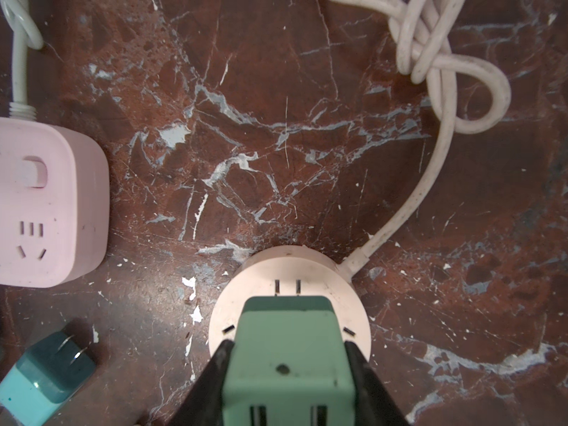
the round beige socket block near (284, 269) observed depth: 143 mm
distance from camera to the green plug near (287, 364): 75 mm
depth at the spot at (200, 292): 178 mm
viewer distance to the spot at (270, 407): 69 mm
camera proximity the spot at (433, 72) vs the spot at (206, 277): the spot at (433, 72)
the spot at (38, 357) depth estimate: 164 mm
